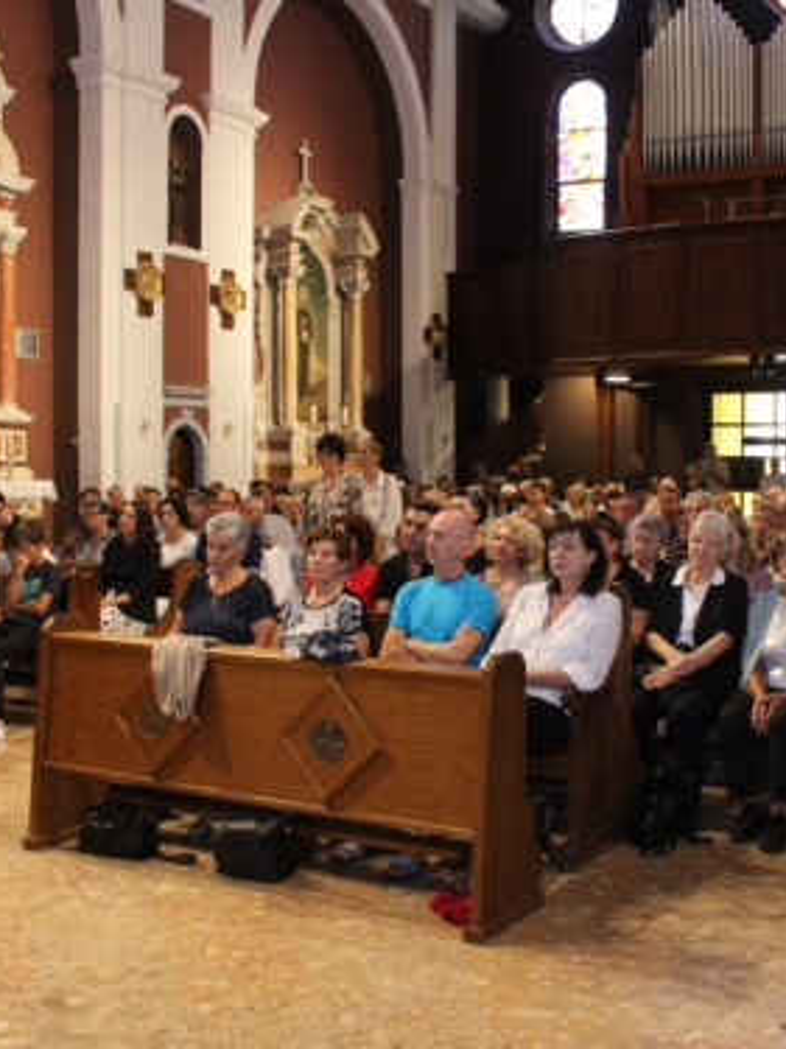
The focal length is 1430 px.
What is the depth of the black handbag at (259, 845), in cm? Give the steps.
Opposite edges: (212, 849), (294, 849)
Real span ≈ 29.1 cm
Span in pixels = 294 - 212 = 82 px
Distance = focal length · real span / span in pixels = 1430 · 29.1 / 82 = 507.5 cm
